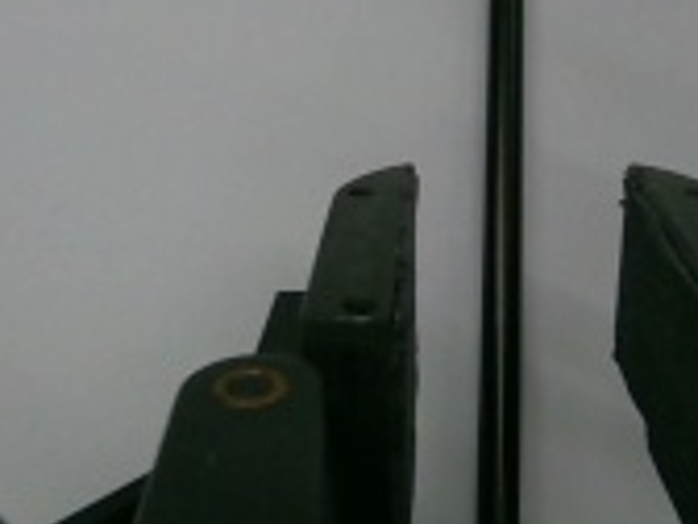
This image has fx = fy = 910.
- the thin black brush near [500, 230] camera range: 139 mm
- range to point [251, 147]: 147 mm
- point [392, 467] range from camera: 79 mm
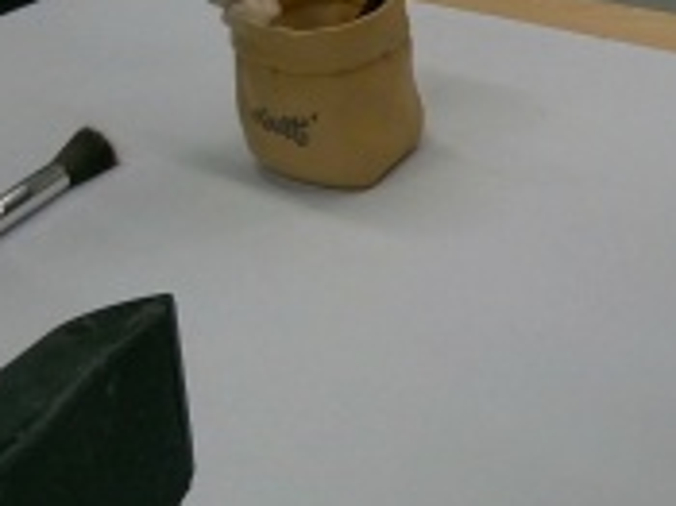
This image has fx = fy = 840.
- the pot near [322, 83] camera range: 356 mm
- range to point [318, 280]: 339 mm
- point [206, 40] range from camera: 563 mm
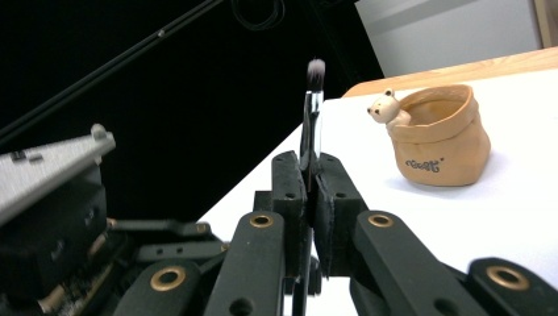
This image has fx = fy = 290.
- point [59, 291] camera range: 120 mm
- range to point [520, 220]: 215 mm
- point [488, 83] range from camera: 369 mm
